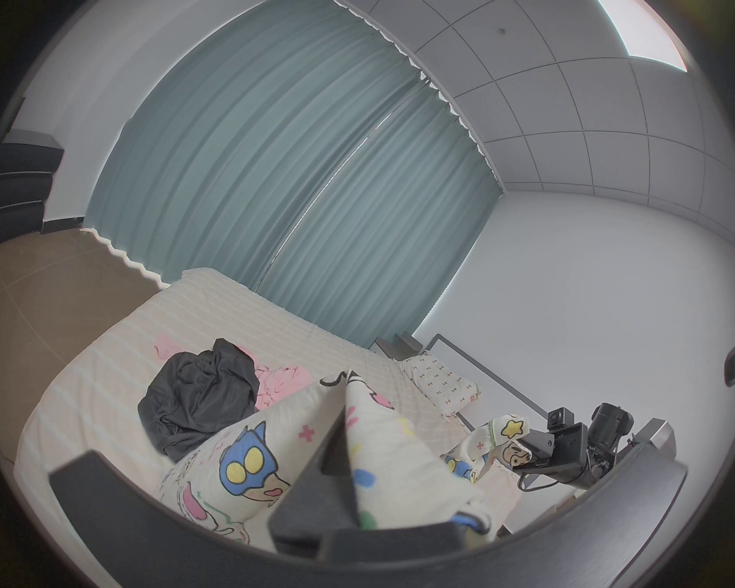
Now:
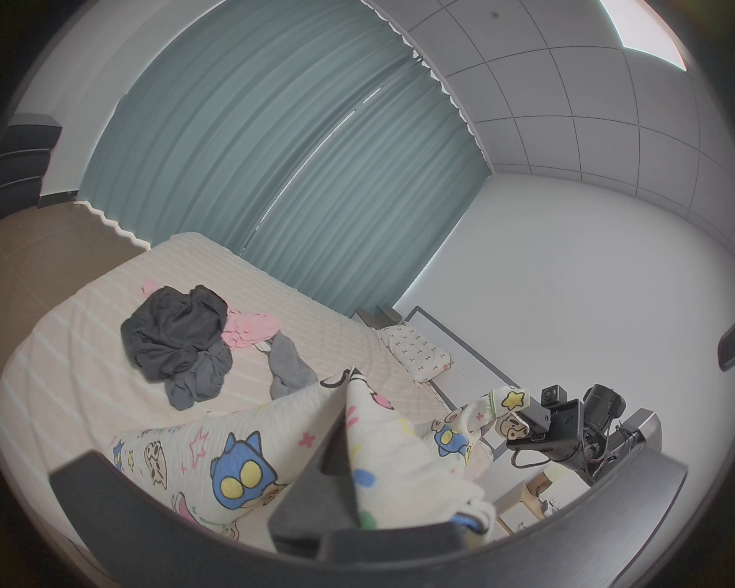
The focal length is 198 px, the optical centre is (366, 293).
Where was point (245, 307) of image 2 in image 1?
[270, 357]
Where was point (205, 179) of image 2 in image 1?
[217, 211]
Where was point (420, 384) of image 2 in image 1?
[448, 418]
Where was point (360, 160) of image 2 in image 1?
[376, 188]
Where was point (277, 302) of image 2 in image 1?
[300, 344]
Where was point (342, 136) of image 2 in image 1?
[356, 164]
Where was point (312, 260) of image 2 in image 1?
[330, 292]
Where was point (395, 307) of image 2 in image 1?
[415, 335]
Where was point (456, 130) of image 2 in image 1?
[467, 152]
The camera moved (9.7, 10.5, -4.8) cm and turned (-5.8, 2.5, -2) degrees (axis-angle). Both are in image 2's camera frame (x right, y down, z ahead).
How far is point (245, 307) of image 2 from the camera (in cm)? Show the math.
In image 1: (270, 357)
Lens distortion: too large to triangulate
Depth by eye ≈ 77.0 cm
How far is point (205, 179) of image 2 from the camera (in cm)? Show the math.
In image 1: (217, 211)
Lens distortion: too large to triangulate
Depth by eye ≈ 106.4 cm
